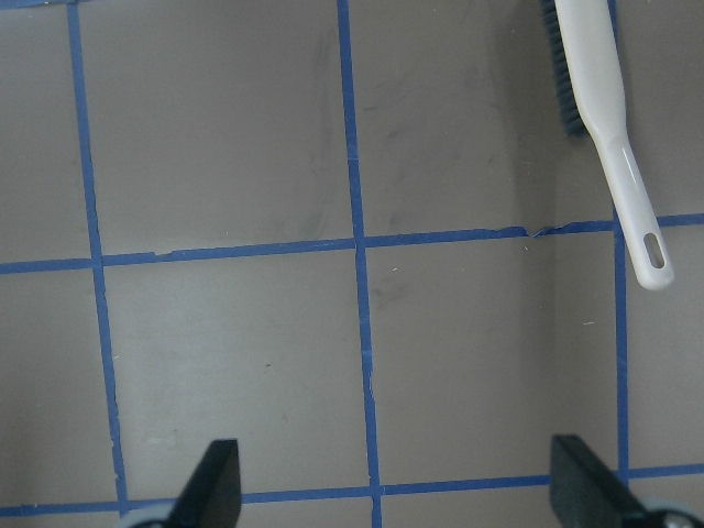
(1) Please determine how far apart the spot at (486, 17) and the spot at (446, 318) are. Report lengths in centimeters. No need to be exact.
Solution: It comes to 27 cm.
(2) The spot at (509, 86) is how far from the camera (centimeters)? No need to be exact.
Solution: About 46 cm.
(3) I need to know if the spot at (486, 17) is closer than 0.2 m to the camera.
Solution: No
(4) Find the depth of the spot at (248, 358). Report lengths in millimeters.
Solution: About 483 mm from the camera.
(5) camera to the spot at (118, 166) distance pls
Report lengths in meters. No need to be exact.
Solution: It's 0.47 m away.
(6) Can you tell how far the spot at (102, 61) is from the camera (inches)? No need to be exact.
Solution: The depth is 18 in.
